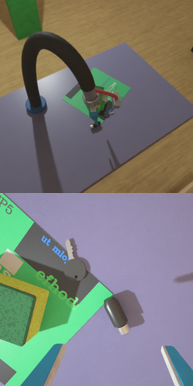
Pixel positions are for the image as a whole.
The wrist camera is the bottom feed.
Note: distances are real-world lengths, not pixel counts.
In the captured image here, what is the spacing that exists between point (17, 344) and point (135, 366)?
5.97 inches

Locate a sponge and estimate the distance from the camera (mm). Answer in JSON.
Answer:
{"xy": [10, 307], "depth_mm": 165}

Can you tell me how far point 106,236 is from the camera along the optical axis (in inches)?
6.60

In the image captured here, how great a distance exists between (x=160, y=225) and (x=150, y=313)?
10.4 cm

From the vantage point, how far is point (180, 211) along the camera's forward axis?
5.87 inches

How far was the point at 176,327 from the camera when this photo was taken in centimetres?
17.4

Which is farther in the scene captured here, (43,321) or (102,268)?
(43,321)

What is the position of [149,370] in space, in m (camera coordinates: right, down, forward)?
(0.073, 0.111, 0.192)

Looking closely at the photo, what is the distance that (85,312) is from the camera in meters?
0.190

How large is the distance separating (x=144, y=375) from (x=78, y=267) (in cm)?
17.2

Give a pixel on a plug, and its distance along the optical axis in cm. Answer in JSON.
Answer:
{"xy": [116, 315], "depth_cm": 16.3}

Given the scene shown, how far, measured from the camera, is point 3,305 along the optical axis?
6.52 inches

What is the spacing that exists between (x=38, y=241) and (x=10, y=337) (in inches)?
4.59

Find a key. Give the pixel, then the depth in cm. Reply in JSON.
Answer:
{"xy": [73, 265], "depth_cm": 17.7}

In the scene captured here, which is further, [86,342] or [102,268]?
[86,342]

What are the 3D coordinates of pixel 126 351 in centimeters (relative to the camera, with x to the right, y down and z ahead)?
(4.2, 8.3, 19.2)

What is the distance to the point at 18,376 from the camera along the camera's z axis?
0.228 meters

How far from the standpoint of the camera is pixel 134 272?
0.558ft

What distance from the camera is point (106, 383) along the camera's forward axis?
0.679 ft
